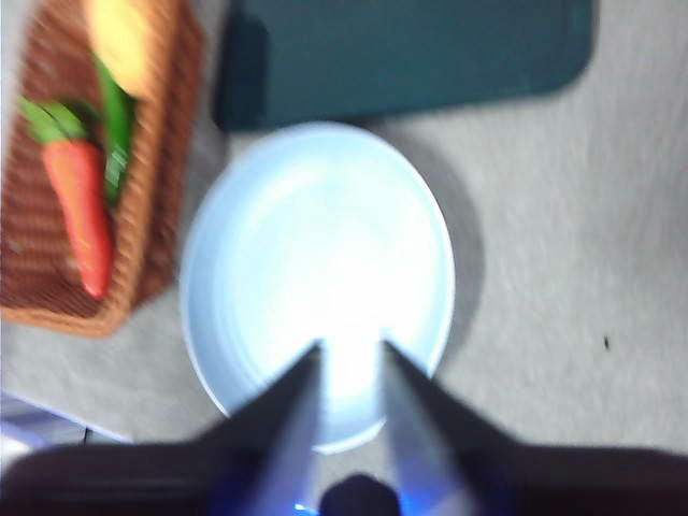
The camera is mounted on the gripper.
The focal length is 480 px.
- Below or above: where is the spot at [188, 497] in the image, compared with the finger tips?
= Below.
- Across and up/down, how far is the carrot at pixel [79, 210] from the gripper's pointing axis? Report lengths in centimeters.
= left: 21.8, then down: 3.4
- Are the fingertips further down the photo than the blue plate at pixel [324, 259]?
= Yes.
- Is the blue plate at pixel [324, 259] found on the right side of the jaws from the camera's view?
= No.
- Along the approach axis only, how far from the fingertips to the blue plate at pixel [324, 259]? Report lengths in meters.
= 0.193
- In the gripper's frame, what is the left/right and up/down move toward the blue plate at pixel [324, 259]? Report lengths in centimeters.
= left: 1.9, then down: 4.5
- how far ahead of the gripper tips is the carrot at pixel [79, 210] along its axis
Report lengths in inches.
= 10.7
